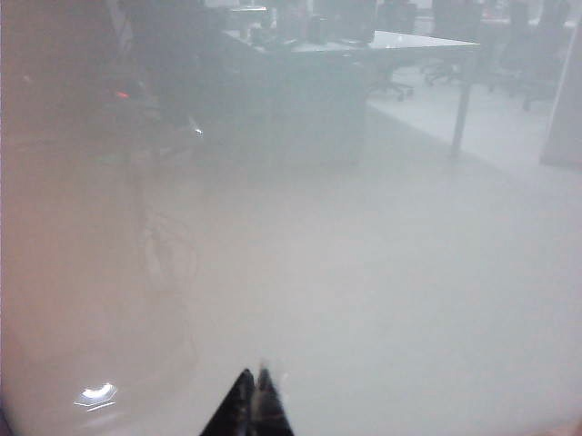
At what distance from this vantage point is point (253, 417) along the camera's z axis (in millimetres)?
81

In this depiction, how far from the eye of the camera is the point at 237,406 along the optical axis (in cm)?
8.2
